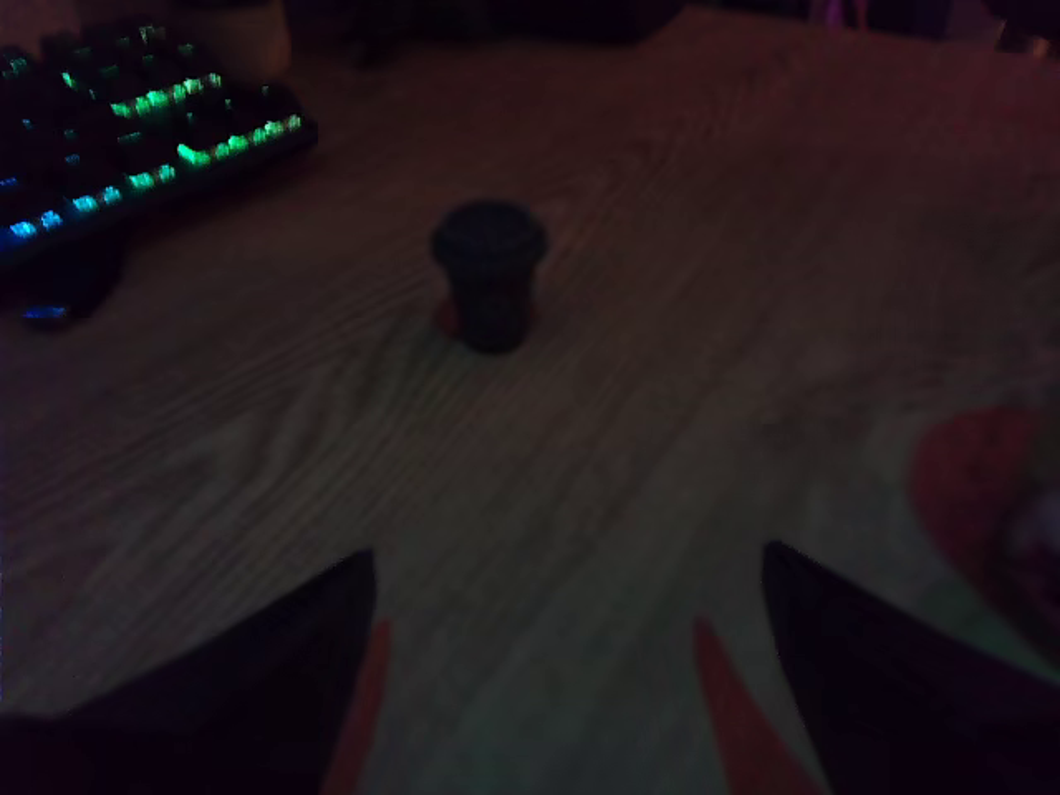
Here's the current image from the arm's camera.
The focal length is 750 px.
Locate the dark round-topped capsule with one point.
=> 491,275
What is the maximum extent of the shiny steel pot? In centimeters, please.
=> I can't see the shiny steel pot here.
